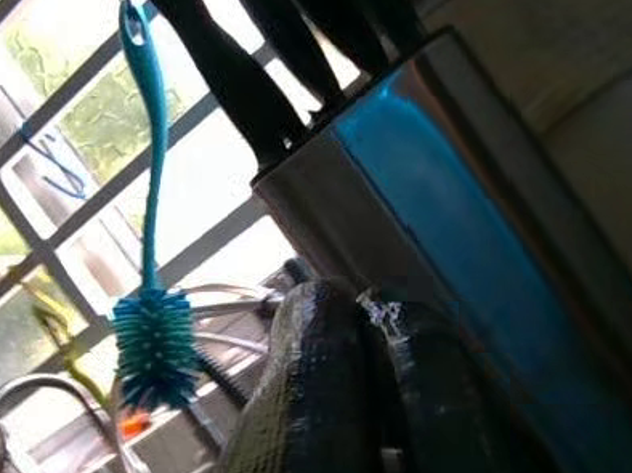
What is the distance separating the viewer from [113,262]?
2.274 ft

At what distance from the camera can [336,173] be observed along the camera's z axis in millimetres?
264

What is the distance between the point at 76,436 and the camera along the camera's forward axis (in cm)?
70.8

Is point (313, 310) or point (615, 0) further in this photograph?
point (615, 0)

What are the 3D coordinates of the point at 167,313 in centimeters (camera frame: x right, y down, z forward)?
(-10.6, 5.5, 45.0)

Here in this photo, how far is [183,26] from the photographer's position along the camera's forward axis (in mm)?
286

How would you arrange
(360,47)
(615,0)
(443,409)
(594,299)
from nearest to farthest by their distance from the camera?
1. (443,409)
2. (594,299)
3. (360,47)
4. (615,0)

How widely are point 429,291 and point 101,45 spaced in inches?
21.47

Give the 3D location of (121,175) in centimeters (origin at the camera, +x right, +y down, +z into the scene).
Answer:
(-20.5, -6.3, 66.7)

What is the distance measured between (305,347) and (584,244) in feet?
0.660

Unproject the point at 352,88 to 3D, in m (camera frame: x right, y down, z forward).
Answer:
(0.016, -0.068, 0.299)

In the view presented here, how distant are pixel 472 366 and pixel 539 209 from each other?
18.8 cm

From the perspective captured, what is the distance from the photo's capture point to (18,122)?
0.715 m

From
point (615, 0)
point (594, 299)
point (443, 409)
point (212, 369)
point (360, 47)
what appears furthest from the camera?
point (212, 369)

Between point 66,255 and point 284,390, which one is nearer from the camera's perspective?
point 284,390

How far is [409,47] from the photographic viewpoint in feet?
0.832

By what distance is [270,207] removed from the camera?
287 millimetres

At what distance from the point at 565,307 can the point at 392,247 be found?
7.1cm

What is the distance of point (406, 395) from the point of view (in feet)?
0.218

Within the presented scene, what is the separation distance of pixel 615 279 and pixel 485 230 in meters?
0.053

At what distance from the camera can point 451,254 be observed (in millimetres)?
252

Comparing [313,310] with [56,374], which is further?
[56,374]

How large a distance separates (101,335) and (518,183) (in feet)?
1.753
